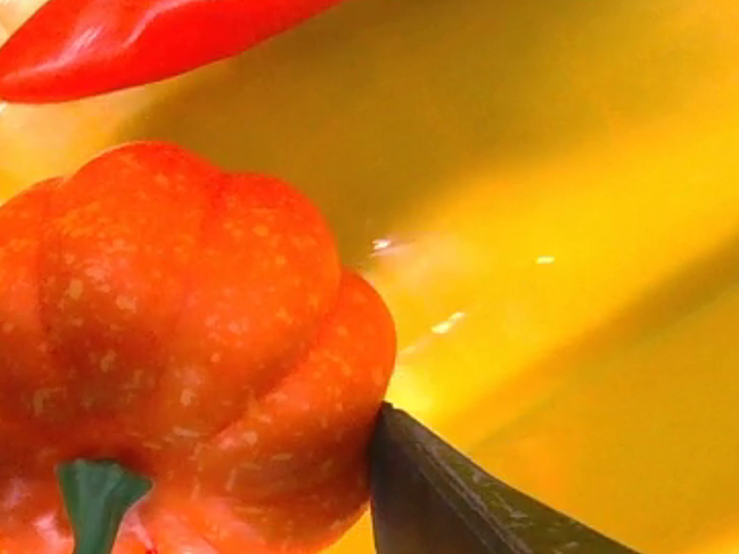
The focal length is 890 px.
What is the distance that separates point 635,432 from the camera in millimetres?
195

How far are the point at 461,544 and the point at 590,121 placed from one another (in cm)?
11.6

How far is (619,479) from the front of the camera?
0.189 m

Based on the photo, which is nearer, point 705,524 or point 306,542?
point 306,542

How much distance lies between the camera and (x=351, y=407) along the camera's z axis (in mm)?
133

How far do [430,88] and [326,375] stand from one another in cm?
7.9

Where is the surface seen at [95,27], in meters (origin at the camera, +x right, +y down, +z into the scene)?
(-0.046, -0.042, 0.145)

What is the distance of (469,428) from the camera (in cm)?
22.1

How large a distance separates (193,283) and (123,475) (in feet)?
0.101

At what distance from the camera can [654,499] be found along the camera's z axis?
0.591 ft

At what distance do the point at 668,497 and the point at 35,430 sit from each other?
0.120 m

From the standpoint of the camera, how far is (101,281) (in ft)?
0.384

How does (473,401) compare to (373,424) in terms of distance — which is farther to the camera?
(473,401)

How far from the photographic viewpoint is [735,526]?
6.60 inches

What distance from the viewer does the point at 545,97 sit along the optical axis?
190 millimetres

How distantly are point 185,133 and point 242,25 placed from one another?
44 mm

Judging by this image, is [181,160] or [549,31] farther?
[549,31]

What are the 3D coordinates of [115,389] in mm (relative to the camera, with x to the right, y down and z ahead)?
(-36, 16, 120)

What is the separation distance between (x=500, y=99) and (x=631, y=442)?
0.247ft

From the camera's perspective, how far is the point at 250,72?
0.183 meters

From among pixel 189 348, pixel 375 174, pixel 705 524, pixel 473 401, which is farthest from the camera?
pixel 473 401

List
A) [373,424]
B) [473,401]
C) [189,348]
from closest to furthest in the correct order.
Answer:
[189,348] → [373,424] → [473,401]

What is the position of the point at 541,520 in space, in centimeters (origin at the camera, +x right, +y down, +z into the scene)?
(1.8, 2.6, 9.9)
